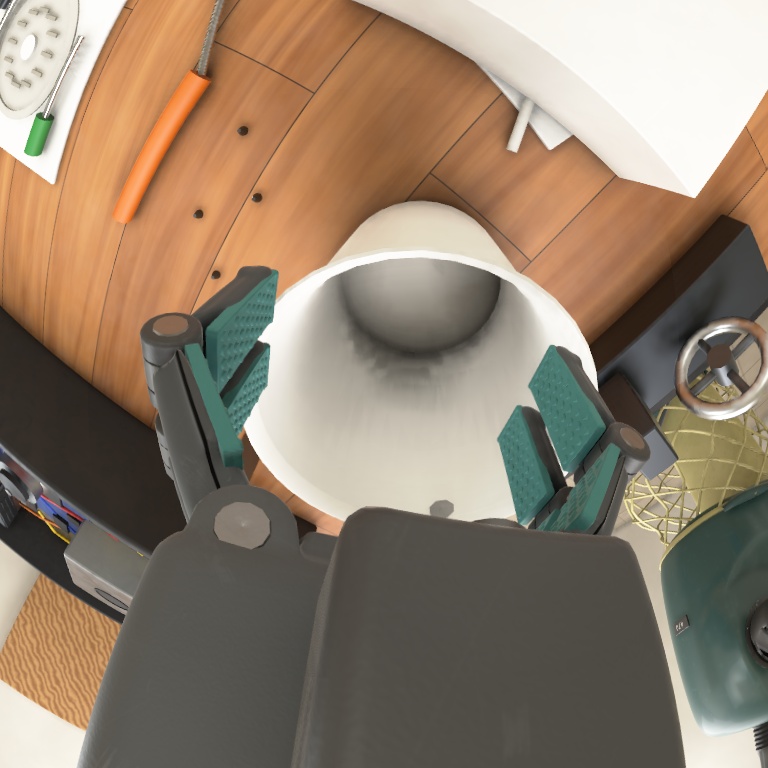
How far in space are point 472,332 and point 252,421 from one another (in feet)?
0.854

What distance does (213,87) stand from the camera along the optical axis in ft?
0.845

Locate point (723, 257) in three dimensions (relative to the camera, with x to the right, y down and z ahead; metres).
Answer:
(0.335, -0.125, 0.250)

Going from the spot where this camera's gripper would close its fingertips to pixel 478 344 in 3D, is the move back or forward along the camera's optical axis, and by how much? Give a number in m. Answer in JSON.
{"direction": "forward", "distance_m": 0.229}

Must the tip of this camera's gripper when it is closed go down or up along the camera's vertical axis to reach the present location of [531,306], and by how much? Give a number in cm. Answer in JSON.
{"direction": "up", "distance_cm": 4.4}

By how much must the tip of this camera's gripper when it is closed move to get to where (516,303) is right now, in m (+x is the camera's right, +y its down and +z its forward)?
(0.101, -0.061, 0.152)

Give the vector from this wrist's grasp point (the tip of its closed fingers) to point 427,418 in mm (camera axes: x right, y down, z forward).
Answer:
(30, 33, 179)

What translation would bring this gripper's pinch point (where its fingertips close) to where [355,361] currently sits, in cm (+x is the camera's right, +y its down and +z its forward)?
(-3.3, -1.6, 20.9)

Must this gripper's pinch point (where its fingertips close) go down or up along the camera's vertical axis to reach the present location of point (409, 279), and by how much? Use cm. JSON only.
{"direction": "up", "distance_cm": 9.8}

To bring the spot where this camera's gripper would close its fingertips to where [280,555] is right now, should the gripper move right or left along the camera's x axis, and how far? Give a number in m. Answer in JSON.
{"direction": "left", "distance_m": 0.020}

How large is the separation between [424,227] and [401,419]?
16.3 centimetres

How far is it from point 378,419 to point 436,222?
0.160 meters

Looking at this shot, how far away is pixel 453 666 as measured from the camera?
0.020 metres

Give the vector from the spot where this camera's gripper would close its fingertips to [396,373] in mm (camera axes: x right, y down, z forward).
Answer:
(6, -6, 231)

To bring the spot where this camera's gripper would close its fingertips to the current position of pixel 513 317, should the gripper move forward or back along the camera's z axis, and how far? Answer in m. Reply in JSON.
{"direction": "forward", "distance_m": 0.165}

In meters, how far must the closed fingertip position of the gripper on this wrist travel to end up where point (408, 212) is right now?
0.172

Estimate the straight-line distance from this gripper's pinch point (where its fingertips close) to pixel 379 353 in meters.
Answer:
0.249

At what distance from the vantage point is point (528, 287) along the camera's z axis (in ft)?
0.449

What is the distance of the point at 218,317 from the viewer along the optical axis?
89mm

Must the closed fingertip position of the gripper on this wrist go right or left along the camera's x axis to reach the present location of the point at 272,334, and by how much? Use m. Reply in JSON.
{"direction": "left", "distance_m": 0.060}
